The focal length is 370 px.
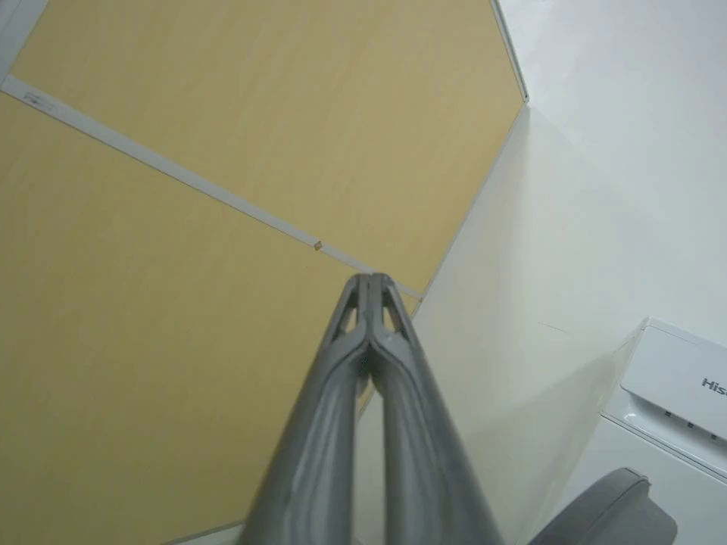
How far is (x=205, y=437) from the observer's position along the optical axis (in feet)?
2.44

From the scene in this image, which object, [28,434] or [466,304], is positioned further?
[466,304]

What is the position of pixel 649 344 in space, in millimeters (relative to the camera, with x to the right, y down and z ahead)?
(365, 93, 455)

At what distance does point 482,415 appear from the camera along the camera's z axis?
3.373 ft

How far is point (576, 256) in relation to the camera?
1019 millimetres

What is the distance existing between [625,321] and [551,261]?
24.4 centimetres

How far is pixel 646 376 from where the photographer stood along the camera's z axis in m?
0.43

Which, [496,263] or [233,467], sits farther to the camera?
[496,263]

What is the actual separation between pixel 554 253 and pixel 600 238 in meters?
0.13

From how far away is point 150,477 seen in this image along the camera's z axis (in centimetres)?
68.3

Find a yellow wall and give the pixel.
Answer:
(123,303)

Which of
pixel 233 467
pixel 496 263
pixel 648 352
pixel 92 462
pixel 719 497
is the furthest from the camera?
pixel 496 263

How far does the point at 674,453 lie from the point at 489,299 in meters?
0.74

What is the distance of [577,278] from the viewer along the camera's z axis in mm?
1005

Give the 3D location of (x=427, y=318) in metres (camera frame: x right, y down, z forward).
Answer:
(0.204, 0.147, 1.188)

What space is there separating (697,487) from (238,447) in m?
0.78

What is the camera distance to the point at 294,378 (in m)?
0.85

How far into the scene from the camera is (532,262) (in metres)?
1.08
